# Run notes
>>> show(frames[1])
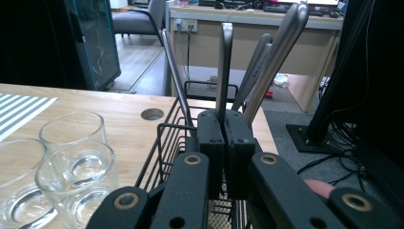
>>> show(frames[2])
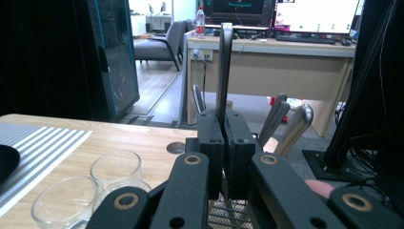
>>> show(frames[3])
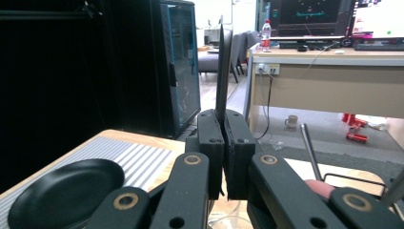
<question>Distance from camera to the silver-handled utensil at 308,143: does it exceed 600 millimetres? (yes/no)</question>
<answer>No</answer>
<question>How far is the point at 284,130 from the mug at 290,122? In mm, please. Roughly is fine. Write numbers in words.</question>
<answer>One hundred twenty millimetres</answer>
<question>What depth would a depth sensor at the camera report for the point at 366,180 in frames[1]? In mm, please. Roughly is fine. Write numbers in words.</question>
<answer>One thousand one hundred fifty-four millimetres</answer>
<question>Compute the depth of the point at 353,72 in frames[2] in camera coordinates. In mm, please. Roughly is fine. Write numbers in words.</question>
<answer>One thousand two hundred twelve millimetres</answer>
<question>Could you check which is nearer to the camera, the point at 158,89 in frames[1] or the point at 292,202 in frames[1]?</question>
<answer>The point at 292,202 in frames[1]</answer>
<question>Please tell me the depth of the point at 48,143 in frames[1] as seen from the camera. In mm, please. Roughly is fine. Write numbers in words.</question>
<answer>Two hundred thirty-three millimetres</answer>
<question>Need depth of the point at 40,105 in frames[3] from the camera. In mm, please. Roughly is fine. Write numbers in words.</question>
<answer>One thousand one hundred twenty millimetres</answer>
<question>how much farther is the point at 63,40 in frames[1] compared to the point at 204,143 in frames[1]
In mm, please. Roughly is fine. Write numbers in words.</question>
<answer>One thousand two hundred one millimetres</answer>
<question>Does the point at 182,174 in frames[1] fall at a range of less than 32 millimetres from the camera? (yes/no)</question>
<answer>No</answer>
